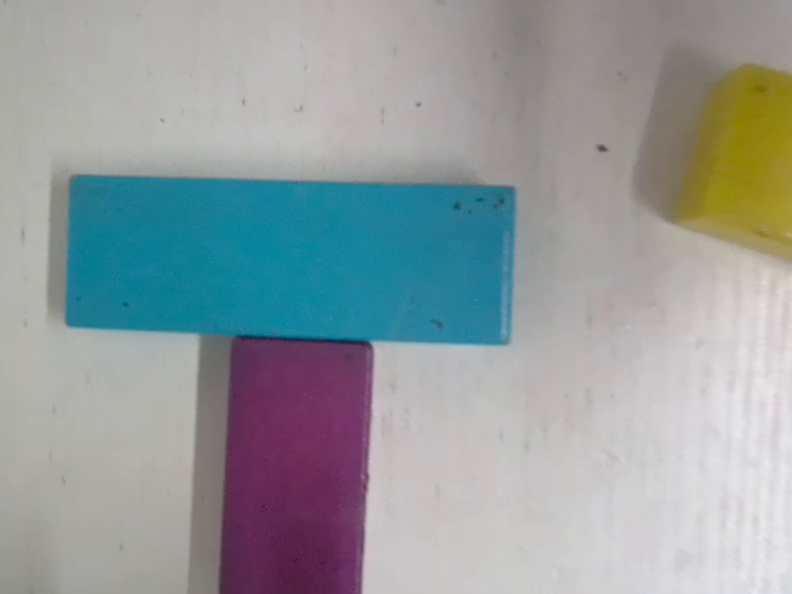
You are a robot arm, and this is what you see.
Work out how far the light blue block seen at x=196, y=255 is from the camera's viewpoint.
~136 millimeters
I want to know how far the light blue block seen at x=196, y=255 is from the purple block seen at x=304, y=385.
~33 millimeters
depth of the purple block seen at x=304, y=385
~135 millimeters
